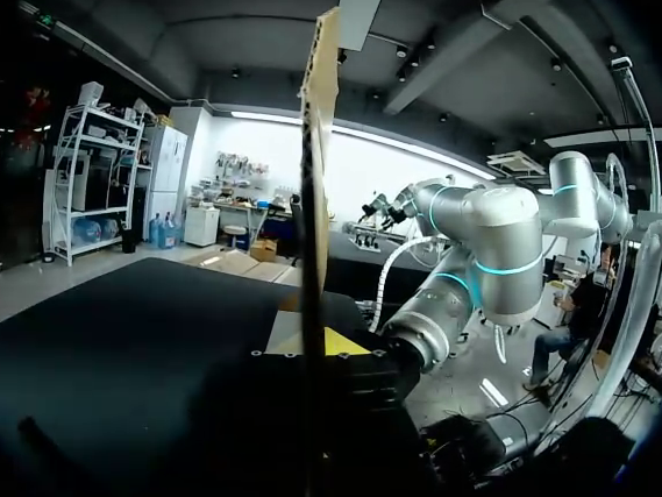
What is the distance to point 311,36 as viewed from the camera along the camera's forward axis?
2414mm

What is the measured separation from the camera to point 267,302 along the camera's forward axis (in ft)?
1.836

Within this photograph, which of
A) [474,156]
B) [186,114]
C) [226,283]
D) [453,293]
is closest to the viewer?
[453,293]

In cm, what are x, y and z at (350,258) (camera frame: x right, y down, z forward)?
(10.3, 5.4, 127.9)

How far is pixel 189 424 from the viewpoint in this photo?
0.183 metres

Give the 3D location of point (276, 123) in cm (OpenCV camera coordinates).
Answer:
(-111.7, -259.9, 457.0)

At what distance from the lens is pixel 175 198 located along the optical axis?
12.166 feet

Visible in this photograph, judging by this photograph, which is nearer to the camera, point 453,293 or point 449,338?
point 449,338

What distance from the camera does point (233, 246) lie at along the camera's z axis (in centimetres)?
366.4

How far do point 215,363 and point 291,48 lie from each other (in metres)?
4.033

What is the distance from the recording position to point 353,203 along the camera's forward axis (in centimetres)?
496.0

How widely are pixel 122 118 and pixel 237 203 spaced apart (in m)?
2.603

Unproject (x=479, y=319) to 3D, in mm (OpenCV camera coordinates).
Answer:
(2019, 965, 2786)

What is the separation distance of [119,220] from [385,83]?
4691 millimetres

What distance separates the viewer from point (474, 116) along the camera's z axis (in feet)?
12.046

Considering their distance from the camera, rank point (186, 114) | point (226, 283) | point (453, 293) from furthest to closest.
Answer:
point (186, 114) > point (226, 283) > point (453, 293)

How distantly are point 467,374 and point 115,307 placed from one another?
7.080 ft

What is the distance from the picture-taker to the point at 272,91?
392.2 centimetres

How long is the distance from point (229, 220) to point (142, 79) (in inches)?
125.67

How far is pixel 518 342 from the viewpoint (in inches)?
83.80

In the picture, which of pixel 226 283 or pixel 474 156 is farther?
pixel 474 156

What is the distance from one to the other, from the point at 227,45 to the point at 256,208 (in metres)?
2.956

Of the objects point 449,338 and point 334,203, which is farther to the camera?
point 334,203
